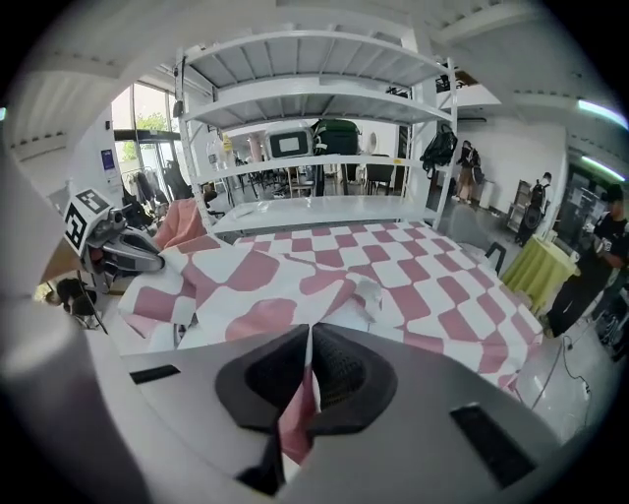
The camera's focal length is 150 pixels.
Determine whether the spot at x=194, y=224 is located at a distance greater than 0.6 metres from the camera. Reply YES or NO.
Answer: YES.
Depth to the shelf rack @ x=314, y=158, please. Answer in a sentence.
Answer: Measured from the camera, the shelf rack @ x=314, y=158 is 0.830 metres away.
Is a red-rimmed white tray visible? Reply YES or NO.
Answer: NO.
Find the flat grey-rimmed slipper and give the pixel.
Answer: The camera can't see the flat grey-rimmed slipper from here.
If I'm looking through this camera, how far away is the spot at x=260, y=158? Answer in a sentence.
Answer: In this image, the depth of the spot at x=260, y=158 is roughly 1.195 metres.
